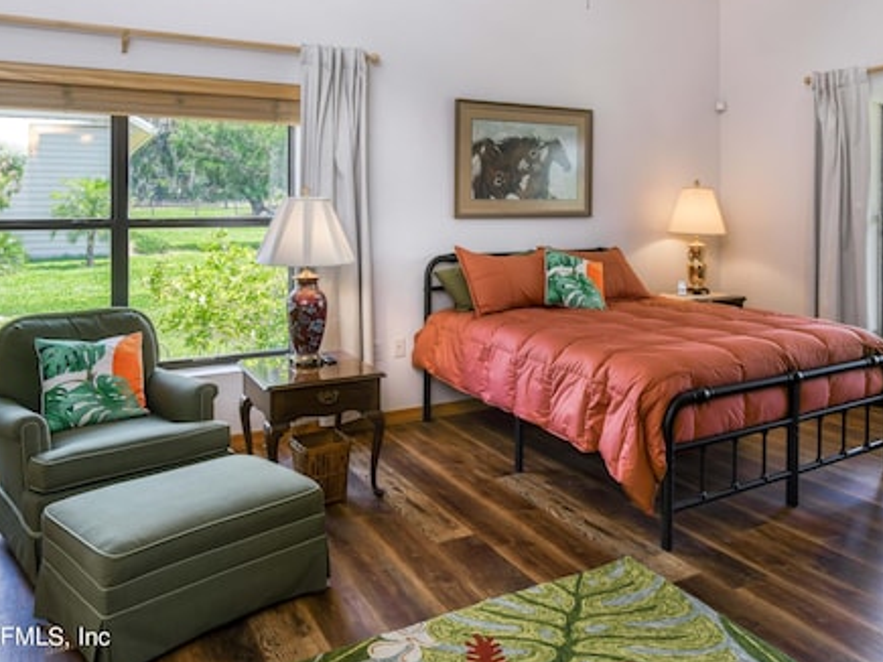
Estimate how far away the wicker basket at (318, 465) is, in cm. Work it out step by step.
Edge pixels: (327, 426), (328, 504)
Actual size ≈ 33.4 cm
Apparent size = √((328 − 327)² + (504 − 426)²) = 78 px
Focal length ≈ 760 px
Depth = focal length × actual size / apparent size = 760 × 33.4 / 78 = 325.4 cm
